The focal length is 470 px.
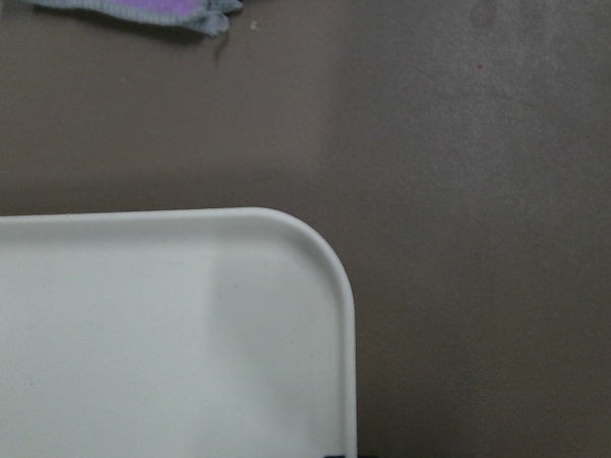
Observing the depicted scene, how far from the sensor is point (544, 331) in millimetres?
171

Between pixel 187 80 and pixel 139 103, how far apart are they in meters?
0.024

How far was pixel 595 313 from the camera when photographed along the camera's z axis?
167 millimetres

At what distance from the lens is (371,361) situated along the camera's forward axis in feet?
0.602

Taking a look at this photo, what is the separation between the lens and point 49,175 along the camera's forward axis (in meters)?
0.219

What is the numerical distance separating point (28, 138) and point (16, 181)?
0.021 m

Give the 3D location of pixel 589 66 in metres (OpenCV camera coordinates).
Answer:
(0.105, -0.060, 0.172)

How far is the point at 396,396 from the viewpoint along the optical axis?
181 millimetres

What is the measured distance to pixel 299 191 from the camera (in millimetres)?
193

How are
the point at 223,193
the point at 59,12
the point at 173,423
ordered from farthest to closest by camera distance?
the point at 59,12
the point at 223,193
the point at 173,423

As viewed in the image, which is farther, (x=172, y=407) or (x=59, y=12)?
(x=59, y=12)

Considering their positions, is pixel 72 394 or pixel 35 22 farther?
pixel 35 22

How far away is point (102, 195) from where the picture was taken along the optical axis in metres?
0.213

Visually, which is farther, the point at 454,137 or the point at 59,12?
the point at 59,12

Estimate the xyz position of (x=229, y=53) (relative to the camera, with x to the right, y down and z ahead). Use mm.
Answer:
(-33, -76, 202)

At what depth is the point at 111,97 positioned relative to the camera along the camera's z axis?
21.4 centimetres

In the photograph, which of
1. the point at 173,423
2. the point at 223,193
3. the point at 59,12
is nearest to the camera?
the point at 173,423

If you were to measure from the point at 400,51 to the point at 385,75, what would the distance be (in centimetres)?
1.1

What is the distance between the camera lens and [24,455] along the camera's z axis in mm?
176

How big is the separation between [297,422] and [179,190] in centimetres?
10.7

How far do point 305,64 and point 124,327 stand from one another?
0.414 feet

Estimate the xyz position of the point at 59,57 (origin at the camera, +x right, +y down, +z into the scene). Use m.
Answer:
(-0.115, -0.081, 0.221)

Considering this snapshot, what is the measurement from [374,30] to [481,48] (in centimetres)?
4.2
